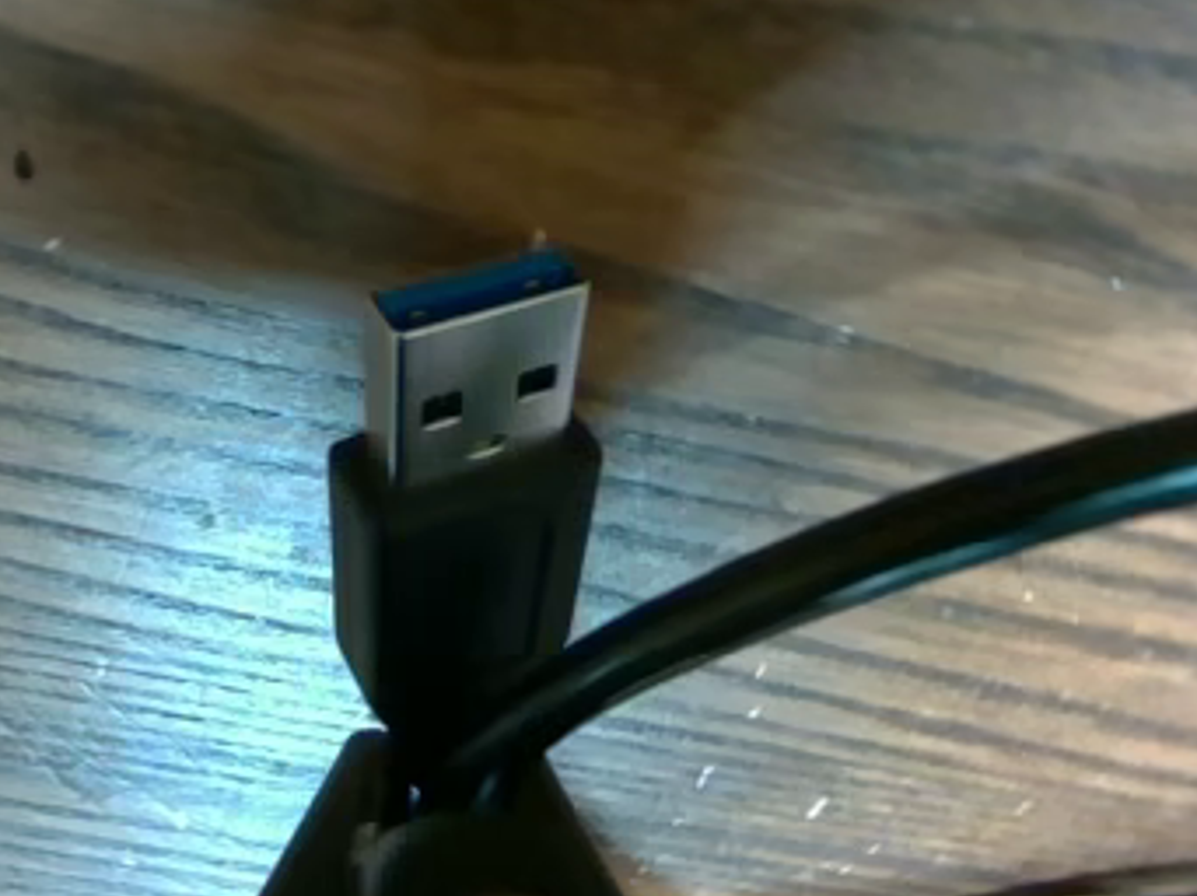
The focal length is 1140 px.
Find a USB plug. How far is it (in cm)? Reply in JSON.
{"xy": [477, 407], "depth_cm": 7.8}
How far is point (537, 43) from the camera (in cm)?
7.3
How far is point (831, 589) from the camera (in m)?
0.07
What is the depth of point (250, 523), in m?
0.10
